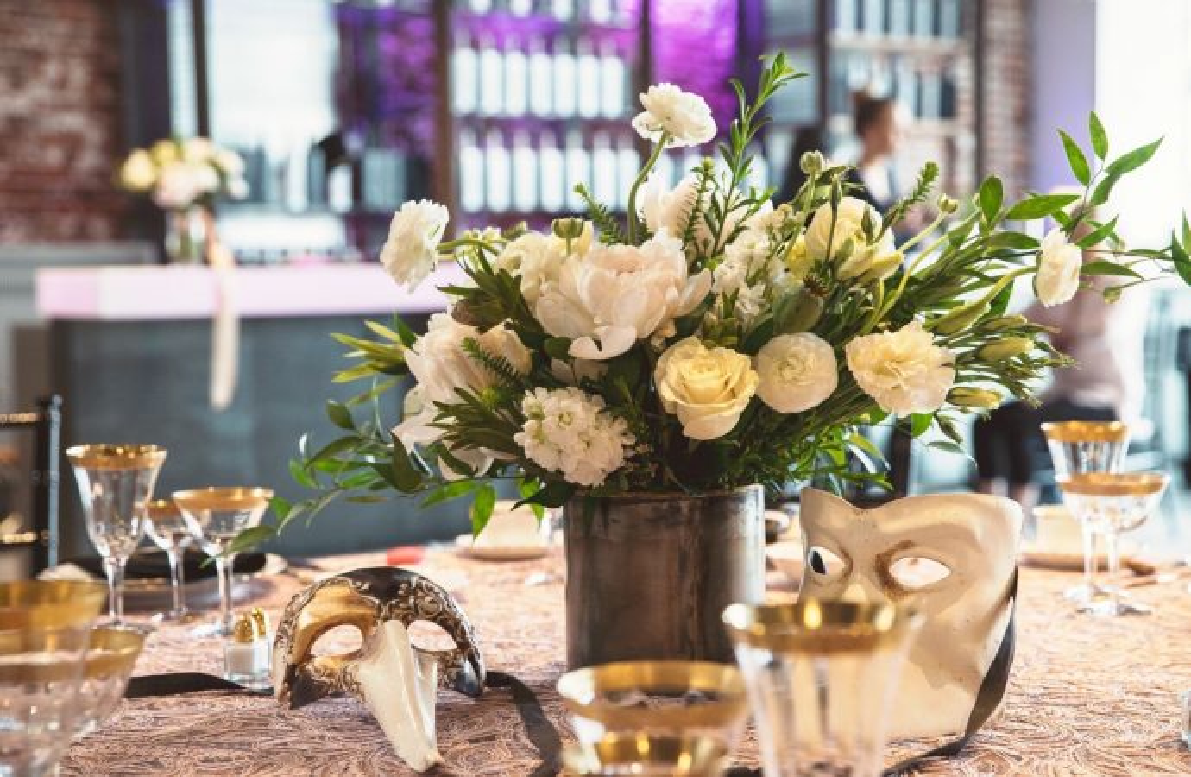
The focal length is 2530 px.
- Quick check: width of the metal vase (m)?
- 0.16 meters
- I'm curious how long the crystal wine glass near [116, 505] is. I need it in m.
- 0.16 meters
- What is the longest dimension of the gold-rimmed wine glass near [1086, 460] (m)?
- 0.17 meters
